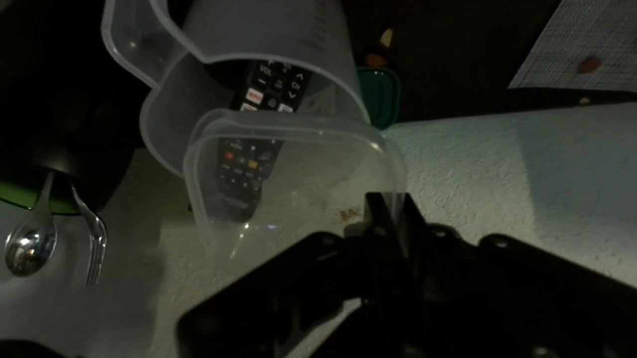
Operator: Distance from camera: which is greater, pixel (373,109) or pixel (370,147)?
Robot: Pixel (373,109).
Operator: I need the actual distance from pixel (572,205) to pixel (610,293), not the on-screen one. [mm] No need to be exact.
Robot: 263 mm.
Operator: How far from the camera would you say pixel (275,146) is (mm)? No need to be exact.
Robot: 188 mm.
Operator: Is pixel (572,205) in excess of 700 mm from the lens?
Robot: No.
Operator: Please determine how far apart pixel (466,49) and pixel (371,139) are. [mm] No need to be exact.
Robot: 172 mm.
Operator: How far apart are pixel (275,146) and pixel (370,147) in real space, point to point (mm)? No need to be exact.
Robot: 48 mm.
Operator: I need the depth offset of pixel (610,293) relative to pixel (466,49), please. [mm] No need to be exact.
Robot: -198 mm.
